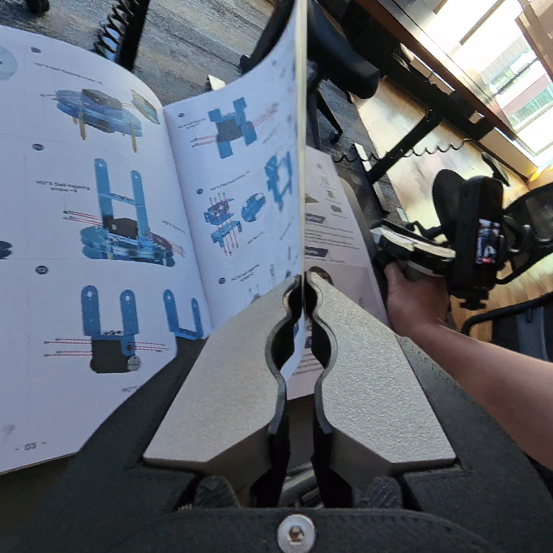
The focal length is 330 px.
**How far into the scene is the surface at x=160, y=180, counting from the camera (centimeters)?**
26.1

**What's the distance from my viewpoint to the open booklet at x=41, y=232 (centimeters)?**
19.6

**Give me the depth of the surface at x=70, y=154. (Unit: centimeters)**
22.8

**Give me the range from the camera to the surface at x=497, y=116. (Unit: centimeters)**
141.3

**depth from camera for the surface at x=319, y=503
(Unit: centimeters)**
17.2

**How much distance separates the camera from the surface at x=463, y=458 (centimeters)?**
5.8

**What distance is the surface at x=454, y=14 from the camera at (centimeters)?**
347.0

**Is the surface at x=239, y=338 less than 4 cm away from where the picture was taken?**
No.

